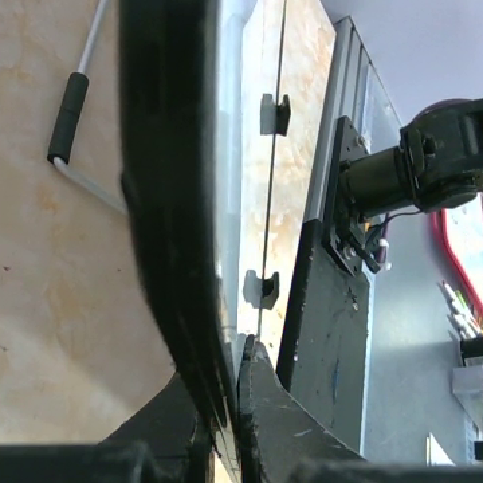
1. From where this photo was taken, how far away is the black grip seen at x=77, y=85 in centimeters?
26.5 cm.
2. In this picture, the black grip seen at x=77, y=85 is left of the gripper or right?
Left.
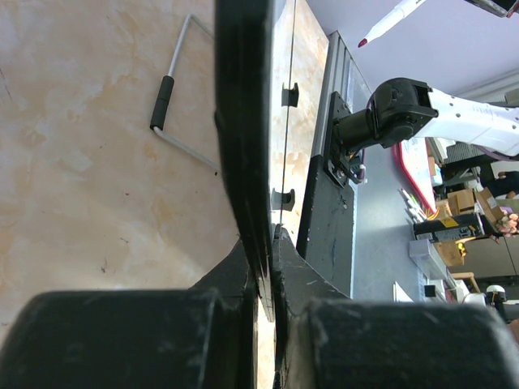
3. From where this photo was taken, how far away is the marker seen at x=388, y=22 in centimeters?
20.8 cm.
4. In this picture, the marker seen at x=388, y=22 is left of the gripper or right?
Right.
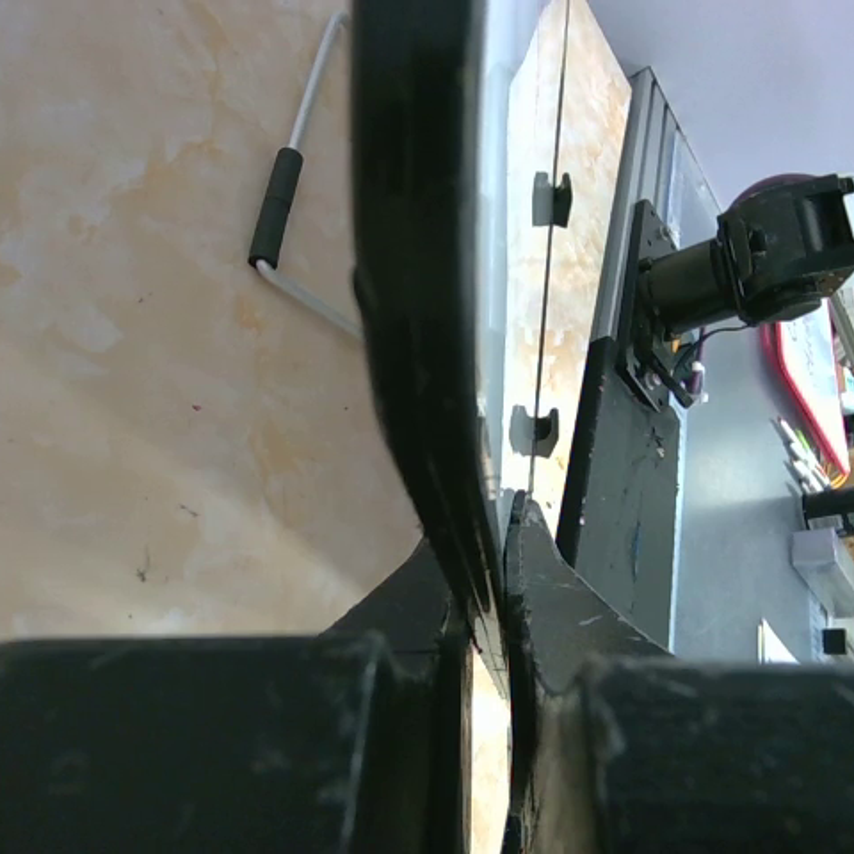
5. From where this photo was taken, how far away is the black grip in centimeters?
26.6 cm.
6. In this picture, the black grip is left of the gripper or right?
Left.
